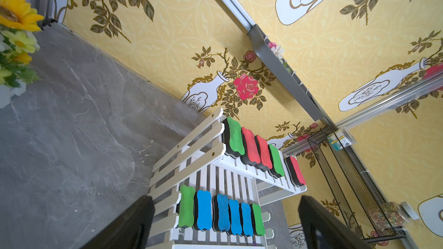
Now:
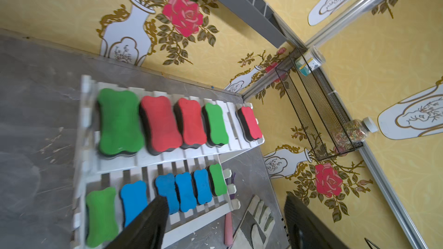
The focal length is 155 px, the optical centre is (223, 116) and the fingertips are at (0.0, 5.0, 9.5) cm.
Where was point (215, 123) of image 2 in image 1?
[276, 159]
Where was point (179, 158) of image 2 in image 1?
[254, 173]
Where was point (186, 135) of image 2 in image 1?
[262, 158]
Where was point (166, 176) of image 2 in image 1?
[223, 196]
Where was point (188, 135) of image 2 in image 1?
[263, 159]
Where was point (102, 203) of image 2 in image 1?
[187, 195]
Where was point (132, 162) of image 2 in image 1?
[233, 162]
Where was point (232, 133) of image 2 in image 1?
[284, 172]
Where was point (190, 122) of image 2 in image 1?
[263, 151]
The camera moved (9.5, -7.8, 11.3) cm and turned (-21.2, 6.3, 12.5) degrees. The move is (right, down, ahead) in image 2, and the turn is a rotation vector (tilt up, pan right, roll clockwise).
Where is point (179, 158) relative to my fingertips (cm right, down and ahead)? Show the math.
Same point in image 1: (254, 173)
Lens distortion: small
Corrected for the turn = (254, 173) rotated by (21.2, -6.3, -12.5) degrees = (240, 108)
Parallax in x = 240 - 179 = 61 px
Pixels from centre = 240 - 223 = 17 px
Depth = (focal length * move right - pixels from centre * move ahead) / parallax = (155 * 9.5 - 17 * 11.3) / 61 = (1472.5 - 192.1) / 61 = 1280.4 / 61 = 21.0 cm
Right of the camera: about -6.1 cm
Down from the camera: about 5.3 cm
Offset = (right, down, depth) - fingertips = (-6.1, 5.3, 21.0) - (0.0, 5.0, 9.5) = (-6.1, 0.3, 11.5) cm
Between the fingers? no
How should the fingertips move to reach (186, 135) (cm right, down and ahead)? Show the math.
Same point in image 1: (262, 158)
Lens distortion: small
Corrected for the turn = (262, 158) rotated by (21.2, -6.3, -12.5) degrees = (245, 93)
Parallax in x = 245 - 186 = 59 px
Pixels from centre = 245 - 223 = 22 px
Depth = (focal length * move right - pixels from centre * move ahead) / parallax = (155 * 9.5 - 22 * 11.3) / 59 = (1472.5 - 248.6) / 59 = 1223.9 / 59 = 20.7 cm
Right of the camera = (x - centre x) * depth / focal length = (186 - 223) * 20.7 / 155 = -4.9 cm
Down from the camera = (y - centre y) * depth / focal length = (135 - 116) * 20.7 / 155 = 2.5 cm
Offset = (right, down, depth) - fingertips = (-4.9, 2.5, 20.7) - (0.0, 5.0, 9.5) = (-4.9, -2.5, 11.2) cm
Between the fingers? no
